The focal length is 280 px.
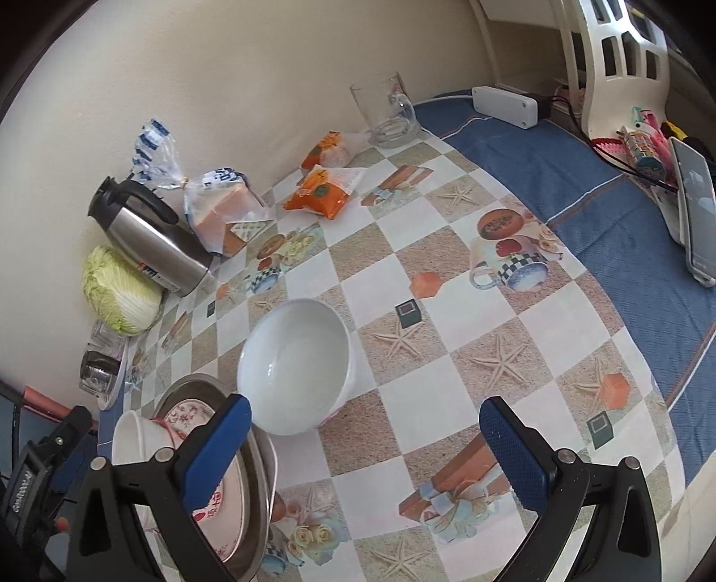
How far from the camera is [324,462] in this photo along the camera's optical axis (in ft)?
0.713

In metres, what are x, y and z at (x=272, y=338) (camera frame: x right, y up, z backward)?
(-0.084, -0.021, -0.247)

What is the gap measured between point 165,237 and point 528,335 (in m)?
0.533

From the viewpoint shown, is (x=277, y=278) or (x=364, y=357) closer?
(x=364, y=357)

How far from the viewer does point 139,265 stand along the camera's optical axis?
1.215 feet

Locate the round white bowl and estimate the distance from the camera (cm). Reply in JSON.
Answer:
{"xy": [298, 363], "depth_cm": 24.6}

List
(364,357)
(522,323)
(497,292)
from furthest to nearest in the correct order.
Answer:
(364,357)
(497,292)
(522,323)

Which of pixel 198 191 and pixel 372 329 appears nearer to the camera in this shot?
pixel 372 329

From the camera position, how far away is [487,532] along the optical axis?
139mm

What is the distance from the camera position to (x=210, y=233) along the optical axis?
359 mm

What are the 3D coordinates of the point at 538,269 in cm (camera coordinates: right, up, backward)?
(15.8, 4.2, -20.8)

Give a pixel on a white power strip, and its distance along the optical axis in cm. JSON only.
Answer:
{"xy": [506, 105], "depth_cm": 28.4}

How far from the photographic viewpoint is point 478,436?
17.8 cm

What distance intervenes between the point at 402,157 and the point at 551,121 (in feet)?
0.873

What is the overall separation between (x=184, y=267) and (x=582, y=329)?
1.879 feet

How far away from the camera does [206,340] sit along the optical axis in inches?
14.26

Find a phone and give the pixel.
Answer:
[696,211]

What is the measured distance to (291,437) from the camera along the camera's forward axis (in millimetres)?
239

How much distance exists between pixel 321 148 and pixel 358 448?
17.06 inches

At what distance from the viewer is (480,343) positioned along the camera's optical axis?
0.208 meters
